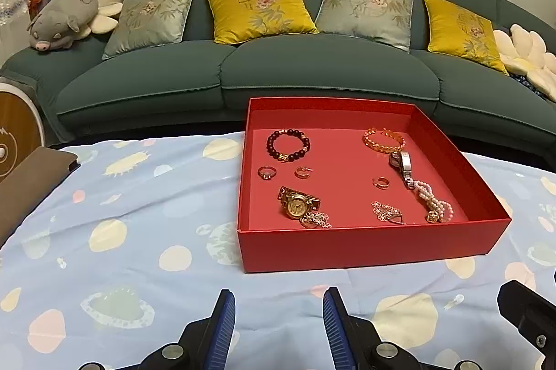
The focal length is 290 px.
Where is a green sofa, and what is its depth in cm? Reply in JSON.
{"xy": [324, 71], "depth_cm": 74.2}
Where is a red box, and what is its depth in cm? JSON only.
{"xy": [370, 245], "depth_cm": 20.3}
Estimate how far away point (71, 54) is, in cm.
79.4
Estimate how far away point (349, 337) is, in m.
0.085
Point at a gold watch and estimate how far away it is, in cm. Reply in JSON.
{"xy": [297, 203], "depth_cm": 25.6}
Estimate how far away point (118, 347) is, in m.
0.172
